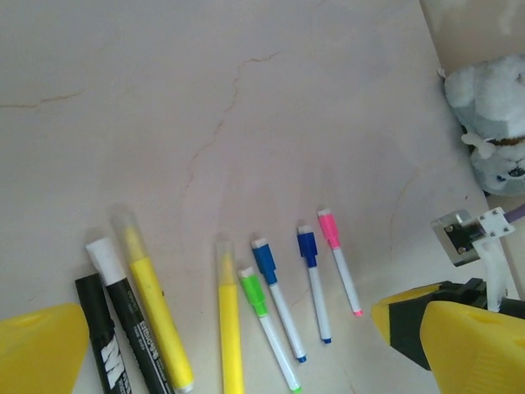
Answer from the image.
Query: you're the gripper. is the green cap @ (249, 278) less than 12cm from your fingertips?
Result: no
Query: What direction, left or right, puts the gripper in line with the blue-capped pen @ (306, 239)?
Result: right
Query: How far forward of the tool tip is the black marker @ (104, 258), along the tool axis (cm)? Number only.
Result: 11.6
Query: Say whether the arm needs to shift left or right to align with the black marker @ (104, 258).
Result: left
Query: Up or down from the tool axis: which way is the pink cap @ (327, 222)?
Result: down
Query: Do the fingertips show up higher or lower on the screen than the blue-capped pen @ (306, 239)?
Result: lower
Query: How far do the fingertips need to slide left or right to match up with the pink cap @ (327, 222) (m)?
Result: 0.080 to the right
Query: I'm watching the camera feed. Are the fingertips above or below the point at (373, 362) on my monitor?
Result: above
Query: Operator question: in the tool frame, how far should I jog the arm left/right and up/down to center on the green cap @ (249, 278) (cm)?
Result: 0.2 to the left and 11.6 down
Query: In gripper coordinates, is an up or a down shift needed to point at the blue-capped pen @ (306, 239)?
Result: down
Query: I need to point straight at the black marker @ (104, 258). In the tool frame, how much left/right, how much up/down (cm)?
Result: 9.8 to the left and 6.5 down
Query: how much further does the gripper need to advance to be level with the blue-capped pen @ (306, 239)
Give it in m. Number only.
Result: 0.211
